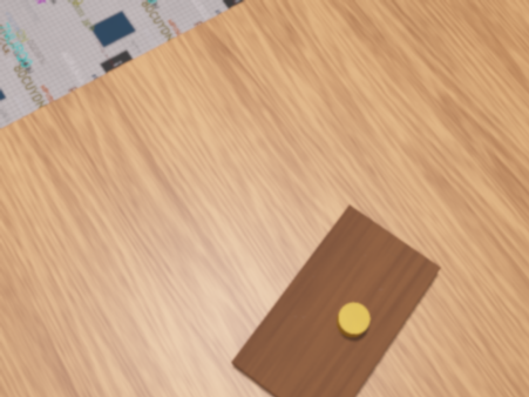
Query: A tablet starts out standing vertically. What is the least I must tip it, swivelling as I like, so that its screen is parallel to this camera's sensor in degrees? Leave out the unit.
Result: 69
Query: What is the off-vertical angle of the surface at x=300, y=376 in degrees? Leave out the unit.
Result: 90
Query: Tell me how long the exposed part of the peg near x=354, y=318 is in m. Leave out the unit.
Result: 0.01
